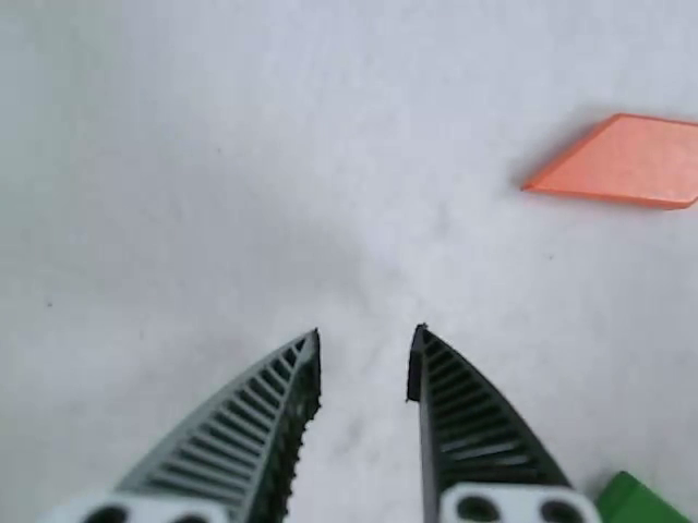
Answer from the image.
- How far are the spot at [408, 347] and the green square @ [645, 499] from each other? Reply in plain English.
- The green square @ [645, 499] lies at a distance from the spot at [408, 347] of about 8.1 cm.
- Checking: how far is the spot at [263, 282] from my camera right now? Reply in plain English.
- Relative to the camera, the spot at [263, 282] sits at a depth of 14.3 cm.
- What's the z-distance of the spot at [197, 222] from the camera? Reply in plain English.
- From the viewpoint of this photo, the spot at [197, 222] is 14.1 cm away.
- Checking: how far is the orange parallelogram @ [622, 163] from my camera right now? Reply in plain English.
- The orange parallelogram @ [622, 163] sits 13.9 cm from the camera.
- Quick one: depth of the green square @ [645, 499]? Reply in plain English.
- The green square @ [645, 499] appears at a camera distance of 14.2 cm.
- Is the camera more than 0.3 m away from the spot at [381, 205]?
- no
